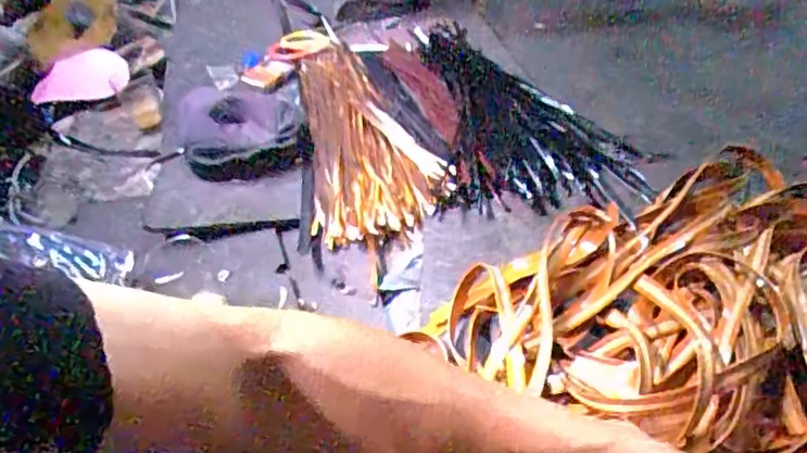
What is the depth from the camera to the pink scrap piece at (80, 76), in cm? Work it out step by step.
Edges: (34, 87), (129, 81)
Physical size across the line of sight ≈ 17.1 cm
Size in the image = √((129 - 34)² + (87 - 81)²) = 95 px
Focal length ≈ 630 px
Distance from the camera = focal length × physical size / size in the image = 630 × 17.1 / 95 = 113.4 cm
